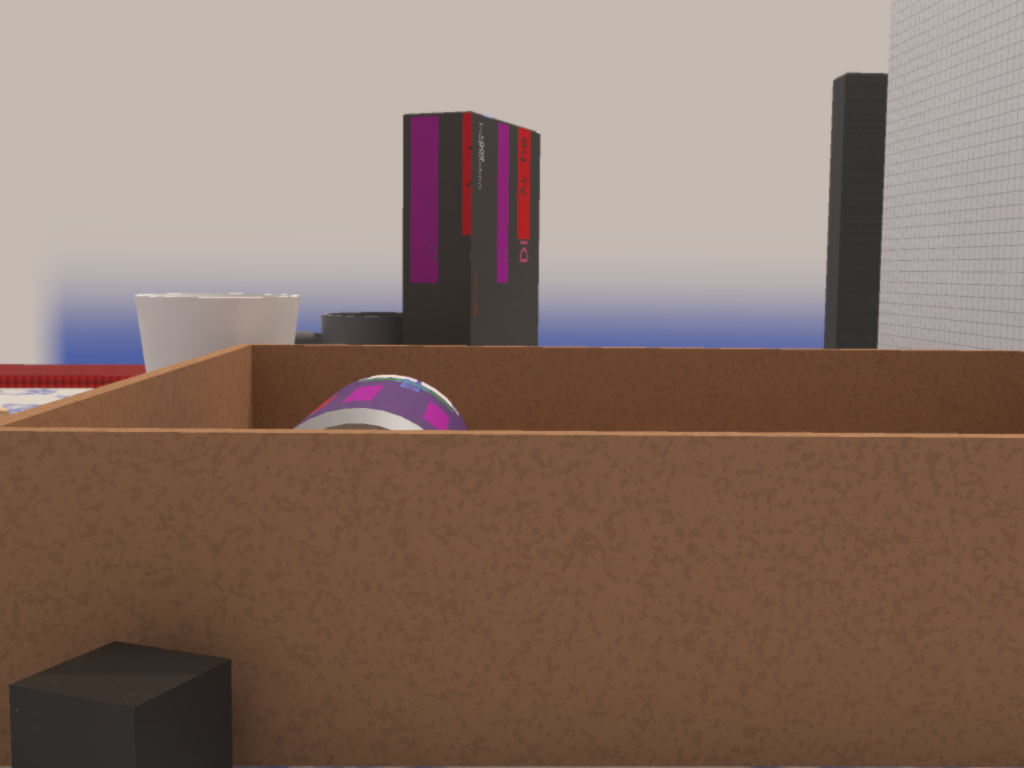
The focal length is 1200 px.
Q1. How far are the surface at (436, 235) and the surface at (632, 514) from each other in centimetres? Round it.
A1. Around 35 centimetres.

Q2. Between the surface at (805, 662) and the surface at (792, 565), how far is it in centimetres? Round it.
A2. Around 2 centimetres.

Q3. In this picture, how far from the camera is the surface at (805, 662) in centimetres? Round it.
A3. Around 27 centimetres.

